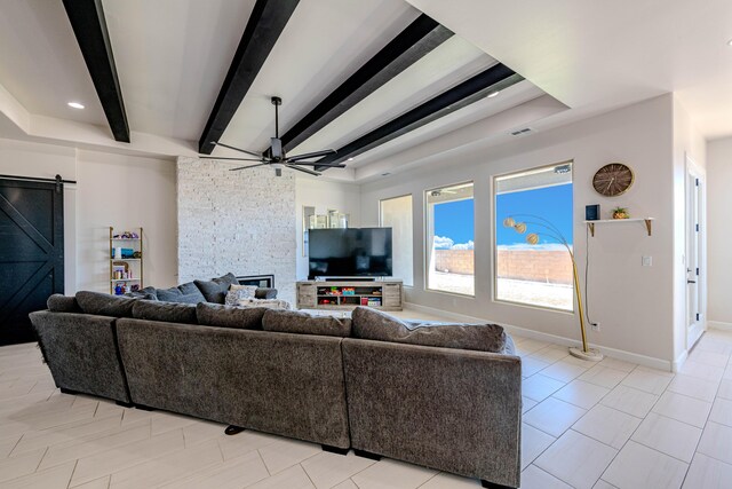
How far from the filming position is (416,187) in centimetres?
611

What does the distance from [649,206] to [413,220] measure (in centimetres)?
361

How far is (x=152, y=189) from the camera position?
5.29m

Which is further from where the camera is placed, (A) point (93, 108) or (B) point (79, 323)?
(A) point (93, 108)

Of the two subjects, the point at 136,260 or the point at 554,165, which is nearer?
the point at 554,165

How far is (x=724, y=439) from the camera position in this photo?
2123 millimetres

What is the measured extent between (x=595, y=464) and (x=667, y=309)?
7.43 ft

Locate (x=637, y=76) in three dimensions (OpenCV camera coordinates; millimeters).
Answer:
(2464, -1525, 2809)

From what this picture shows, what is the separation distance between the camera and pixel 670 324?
3.18 metres

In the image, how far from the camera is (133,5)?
7.31ft

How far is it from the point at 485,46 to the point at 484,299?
3.66 metres

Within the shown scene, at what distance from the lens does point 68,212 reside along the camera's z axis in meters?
4.60

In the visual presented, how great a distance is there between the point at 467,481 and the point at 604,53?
10.6 ft

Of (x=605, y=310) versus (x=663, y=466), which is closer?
(x=663, y=466)

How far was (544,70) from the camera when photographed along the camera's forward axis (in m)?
2.69

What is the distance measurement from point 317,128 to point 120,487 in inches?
151

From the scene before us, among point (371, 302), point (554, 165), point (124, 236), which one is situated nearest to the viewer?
point (554, 165)

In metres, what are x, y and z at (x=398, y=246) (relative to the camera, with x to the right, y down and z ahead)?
(0.72, 0.05, 6.84)

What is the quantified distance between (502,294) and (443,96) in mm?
3013

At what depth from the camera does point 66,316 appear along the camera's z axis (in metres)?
2.63

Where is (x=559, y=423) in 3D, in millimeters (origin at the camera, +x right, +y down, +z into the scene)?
(1456, 1340, 2324)

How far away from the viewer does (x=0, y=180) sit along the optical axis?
420 centimetres

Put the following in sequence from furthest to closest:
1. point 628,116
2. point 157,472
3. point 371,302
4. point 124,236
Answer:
1. point 371,302
2. point 124,236
3. point 628,116
4. point 157,472
